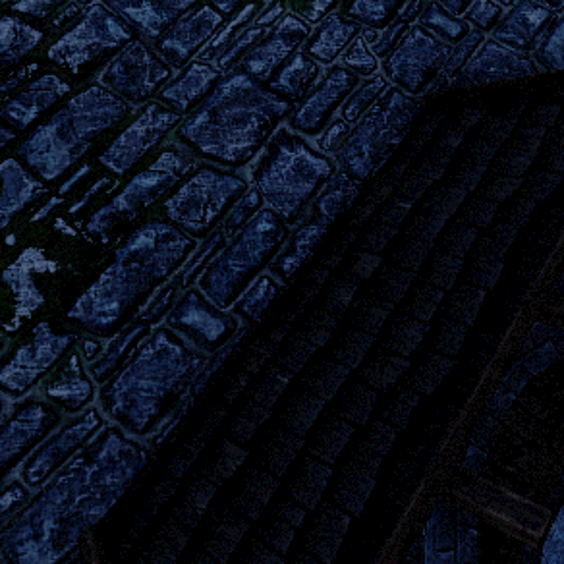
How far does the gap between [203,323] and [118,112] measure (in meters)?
1.74

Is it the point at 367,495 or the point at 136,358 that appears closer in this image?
the point at 367,495

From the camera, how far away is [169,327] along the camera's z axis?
13.5 feet

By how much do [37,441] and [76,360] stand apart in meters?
0.55

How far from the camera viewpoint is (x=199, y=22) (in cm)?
507

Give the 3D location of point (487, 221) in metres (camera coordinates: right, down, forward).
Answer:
(1.37, -0.40, 4.32)

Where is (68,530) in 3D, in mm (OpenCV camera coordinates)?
(-1274, 1479, 3518)

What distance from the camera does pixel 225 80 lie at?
492cm

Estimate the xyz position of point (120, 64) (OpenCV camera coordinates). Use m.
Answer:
(-1.25, -1.66, 4.76)

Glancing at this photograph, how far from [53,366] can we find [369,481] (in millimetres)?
2076

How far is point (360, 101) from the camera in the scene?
16.9ft

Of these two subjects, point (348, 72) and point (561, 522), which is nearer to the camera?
point (348, 72)

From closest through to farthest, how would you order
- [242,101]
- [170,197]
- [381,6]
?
[170,197] → [242,101] → [381,6]

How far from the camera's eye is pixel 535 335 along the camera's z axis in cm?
458

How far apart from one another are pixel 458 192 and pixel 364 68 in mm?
1457

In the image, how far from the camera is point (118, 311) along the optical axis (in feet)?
13.3

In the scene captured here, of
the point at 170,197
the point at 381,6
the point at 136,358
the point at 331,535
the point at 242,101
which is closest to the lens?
the point at 331,535

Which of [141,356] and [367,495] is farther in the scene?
[141,356]

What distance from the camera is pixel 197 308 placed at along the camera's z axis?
4.20 metres

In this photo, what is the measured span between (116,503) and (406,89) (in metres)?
3.92

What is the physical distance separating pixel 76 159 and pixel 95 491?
2310mm

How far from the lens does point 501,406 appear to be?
14.1 feet

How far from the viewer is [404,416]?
357 cm
